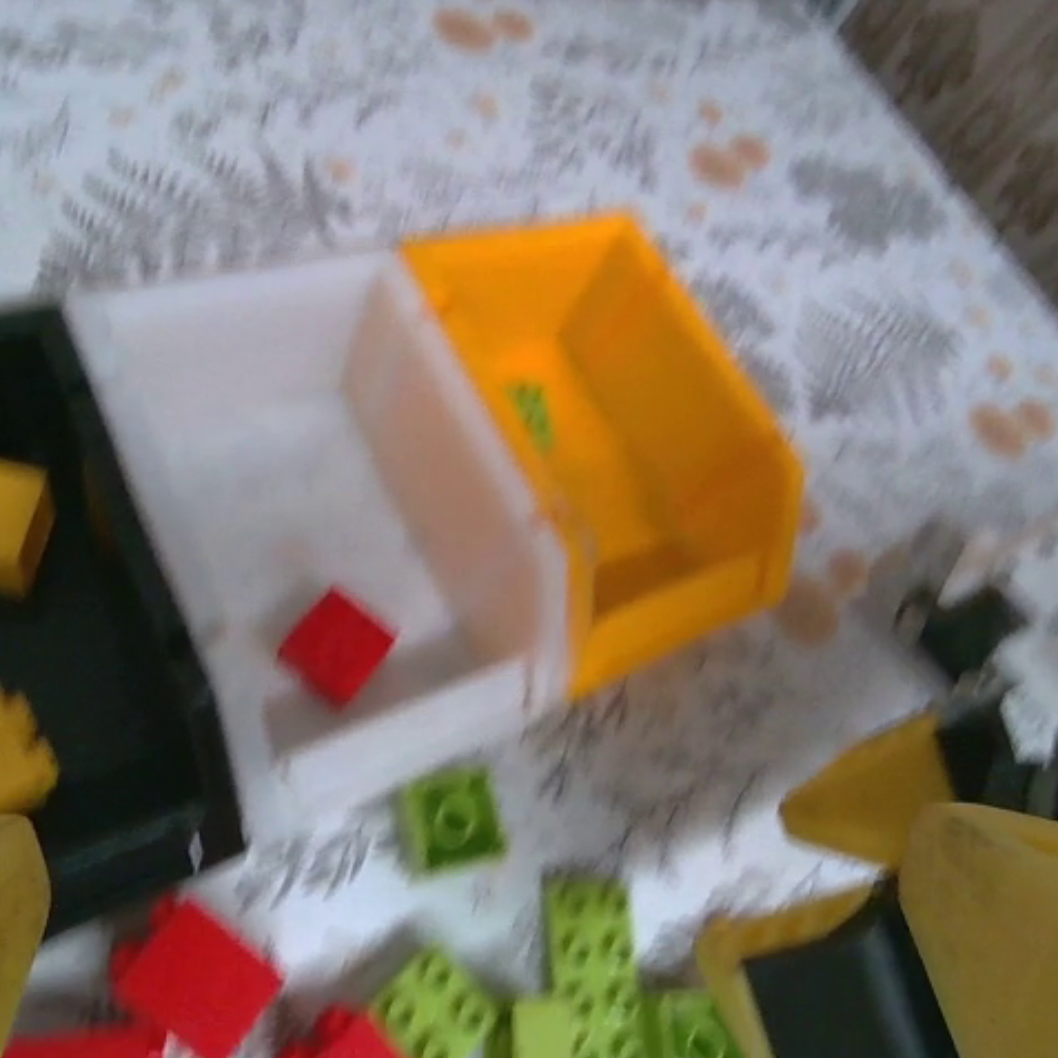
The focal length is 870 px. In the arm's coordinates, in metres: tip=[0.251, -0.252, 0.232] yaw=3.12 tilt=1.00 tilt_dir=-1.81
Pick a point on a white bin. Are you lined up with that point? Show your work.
White bin: at (449, 446)
Spot straight below the gripper: (268, 955)
Gap right in the picture ≈ 0.045 m
Gap up in the picture ≈ 0.162 m
Picture right, in the arm's axes = (cos(yaw), sin(yaw)) = (cos(3.12), sin(3.12)) = (-1.000, 0.022)
Picture up, in the arm's axes = (-sin(yaw), cos(yaw)) = (-0.022, -1.000)
Move = gap right * picture right + gap up * picture up = 0.045 * (-1.000, 0.022) + 0.162 * (-0.022, -1.000) = (-0.049, -0.161) m
Target = tip + move = (0.251, -0.252) + (-0.049, -0.161) = (0.202, -0.413) m
Length of the move = sqrt((-0.049)^2 + (-0.161)^2) = 0.168 m
Lined up (within 0.02 m)? 0.168 >= 0.02, so no
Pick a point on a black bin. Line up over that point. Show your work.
Black bin: at (149, 646)
Spot straight below the gripper: (268, 955)
Gap right in the picture ≈ -0.045 m
Gap up in the picture ≈ 0.079 m
Picture right, in the arm's axes = (cos(yaw), sin(yaw)) = (cos(3.12), sin(3.12)) = (-1.000, 0.022)
Picture up, in the arm's axes = (-sin(yaw), cos(yaw)) = (-0.022, -1.000)
Move = gap right * picture right + gap up * picture up = -0.045 * (-1.000, 0.022) + 0.079 * (-0.022, -1.000) = (0.043, -0.080) m
Target = tip + move = (0.251, -0.252) + (0.043, -0.080) = (0.294, -0.332) m
Length of the move = sqrt(0.043^2 + (-0.080)^2) = 0.091 m
Lined up already (within 0.02 m)? 0.091 >= 0.02, so no
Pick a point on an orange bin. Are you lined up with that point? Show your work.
Orange bin: at (715, 489)
Spot straight below the gripper: (268, 955)
Gap right in the picture ≈ 0.172 m
Gap up in the picture ≈ 0.181 m
Picture right, in the arm's axes = (cos(yaw), sin(yaw)) = (cos(3.12), sin(3.12)) = (-1.000, 0.022)
Picture up, in the arm's axes = (-sin(yaw), cos(yaw)) = (-0.022, -1.000)
Move = gap right * picture right + gap up * picture up = 0.172 * (-1.000, 0.022) + 0.181 * (-0.022, -1.000) = (-0.176, -0.177) m
Target = tip + move = (0.251, -0.252) + (-0.176, -0.177) = (0.075, -0.429) m
Length of the move = sqrt((-0.176)^2 + (-0.177)^2) = 0.250 m
Lined up (within 0.02 m)? 0.250 >= 0.02, so no
